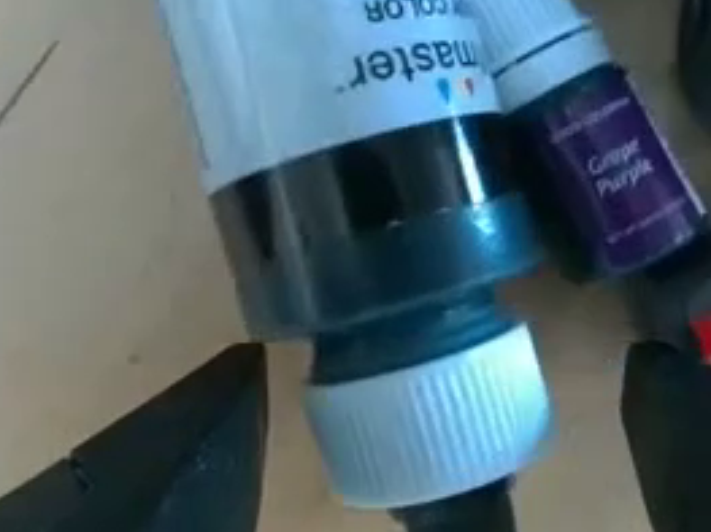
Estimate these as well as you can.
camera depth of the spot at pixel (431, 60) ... 0.086 m
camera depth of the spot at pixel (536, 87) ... 0.102 m
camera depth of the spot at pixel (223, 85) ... 0.087 m
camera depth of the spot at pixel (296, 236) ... 0.087 m
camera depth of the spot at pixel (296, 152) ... 0.085 m
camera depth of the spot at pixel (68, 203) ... 0.120 m
